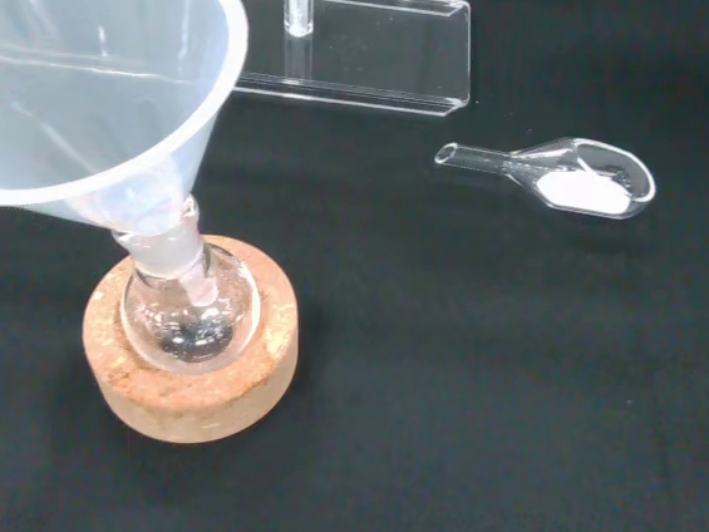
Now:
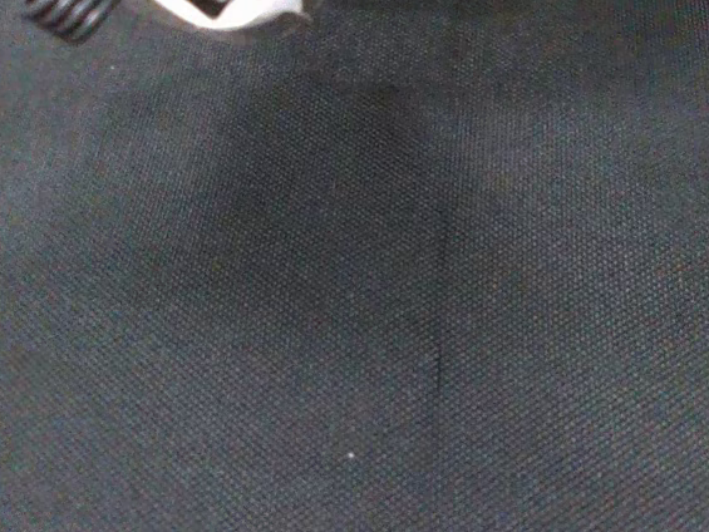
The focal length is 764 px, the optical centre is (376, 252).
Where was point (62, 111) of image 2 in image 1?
[497, 277]
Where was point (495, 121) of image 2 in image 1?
[656, 292]
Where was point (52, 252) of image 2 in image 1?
[512, 328]
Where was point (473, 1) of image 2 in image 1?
[639, 247]
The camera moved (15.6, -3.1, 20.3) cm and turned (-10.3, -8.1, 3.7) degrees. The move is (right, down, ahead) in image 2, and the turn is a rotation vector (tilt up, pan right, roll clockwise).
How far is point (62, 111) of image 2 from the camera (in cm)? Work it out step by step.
Match in image 1: (497, 277)
Lens distortion: small
Corrected for the turn = (497, 277) rotated by (10.3, 8.1, -3.7) degrees = (610, 125)
Shift in x = 610 - 62 = 548 px
Pixels from centre = 610 - 376 = 234 px
Depth = (focal length * move right - pixels from centre * move ahead) / shift = (764 * 15.6 - 234 * 20.3) / 548 = (11918.4 - 4750.2) / 548 = 7168.2 / 548 = 13.1 cm
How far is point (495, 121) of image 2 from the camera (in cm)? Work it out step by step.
Match in image 1: (656, 292)
Lens distortion: small
Corrected for the turn = (656, 292) rotated by (10.3, 8.1, -3.7) degrees = (787, 129)
Shift in x = 787 - 495 = 292 px
Pixels from centre = 787 - 376 = 411 px
Depth = (focal length * move right - pixels from centre * move ahead) / shift = (764 * 15.6 - 411 * 20.3) / 292 = (11918.4 - 8343.3) / 292 = 3575.1 / 292 = 12.2 cm
